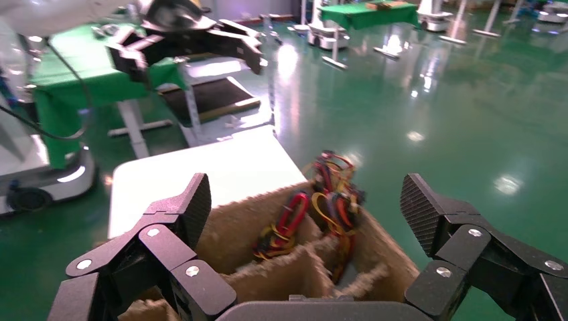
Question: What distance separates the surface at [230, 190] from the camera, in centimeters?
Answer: Roughly 94.7 centimeters

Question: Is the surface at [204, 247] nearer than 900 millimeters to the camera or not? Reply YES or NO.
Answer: YES

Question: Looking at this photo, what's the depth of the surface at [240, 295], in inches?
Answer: Roughly 16.5 inches

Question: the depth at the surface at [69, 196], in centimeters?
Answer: Roughly 181.3 centimeters

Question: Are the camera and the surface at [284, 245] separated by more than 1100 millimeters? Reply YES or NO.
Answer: NO

